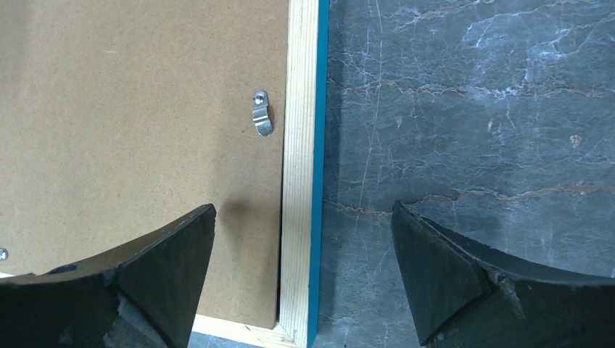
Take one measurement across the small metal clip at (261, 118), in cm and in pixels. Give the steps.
Real span ~ 2.2 cm
Edges: (257, 91), (264, 135)
Span in pixels = sqrt((264 - 257)**2 + (135 - 91)**2) = 45 px
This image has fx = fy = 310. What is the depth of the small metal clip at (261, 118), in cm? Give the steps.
Depth = focal length * real span / span in pixels = 310 * 2.2 / 45 = 15.2 cm
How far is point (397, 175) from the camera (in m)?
0.153
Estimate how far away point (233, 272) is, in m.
0.158
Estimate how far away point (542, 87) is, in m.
0.134
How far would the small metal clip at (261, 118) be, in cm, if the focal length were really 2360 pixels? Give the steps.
Depth = focal length * real span / span in pixels = 2360 * 2.2 / 45 = 115.4 cm
